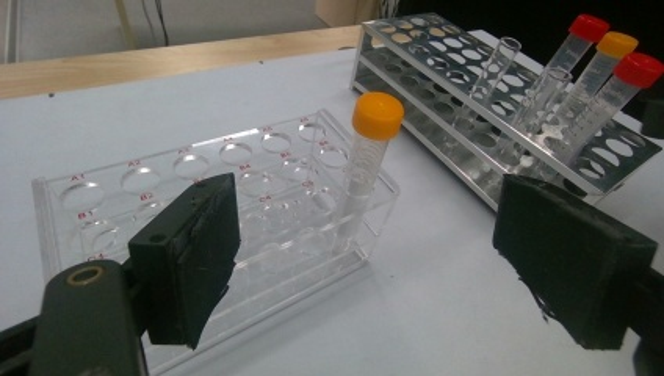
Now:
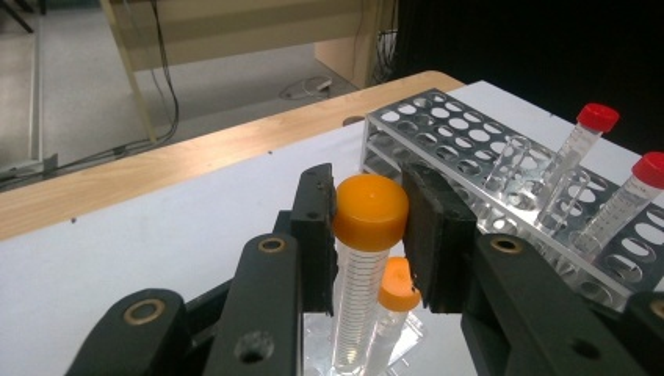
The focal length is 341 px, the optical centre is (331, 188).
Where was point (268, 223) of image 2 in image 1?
[254, 119]
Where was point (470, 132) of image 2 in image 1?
[463, 51]
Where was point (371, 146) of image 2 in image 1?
[364, 59]
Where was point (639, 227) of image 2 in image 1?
[609, 141]
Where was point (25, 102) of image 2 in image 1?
[0, 20]
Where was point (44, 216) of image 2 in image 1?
[20, 93]
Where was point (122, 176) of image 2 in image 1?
[106, 68]
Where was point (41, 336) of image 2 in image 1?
[14, 186]
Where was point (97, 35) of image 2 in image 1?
out of view
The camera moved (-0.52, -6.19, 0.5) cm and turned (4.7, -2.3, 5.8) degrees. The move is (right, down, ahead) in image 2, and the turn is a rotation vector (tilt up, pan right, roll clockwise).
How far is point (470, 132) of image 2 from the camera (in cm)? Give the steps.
In image 1: (463, 51)
Lens distortion: small
Corrected for the turn = (463, 51) rotated by (-4.7, 2.3, -5.8) degrees = (462, 68)
Parallax in y = 68 − 132 = -64 px
Pixels from centre = 68 − 188 = -120 px
Depth = (focal length × move down − pixels from centre × move ahead) ÷ parallax = (341 × (-6.19) − (-120) × 0.5) ÷ (-64) = (-2110.79 − (-60)) ÷ (-64) = -2050.79 ÷ (-64) = 32.0 cm
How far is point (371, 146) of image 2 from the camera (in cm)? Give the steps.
In image 1: (364, 59)
Lens distortion: small
Corrected for the turn = (364, 59) rotated by (-4.7, 2.3, -5.8) degrees = (365, 86)
Parallax in y = 86 − 146 = -60 px
Pixels from centre = 86 − 188 = -102 px
Depth = (focal length × move down − pixels from centre × move ahead) ÷ parallax = (341 × (-6.19) − (-102) × 0.5) ÷ (-60) = (-2110.79 − (-51)) ÷ (-60) = -2059.79 ÷ (-60) = 34.3 cm
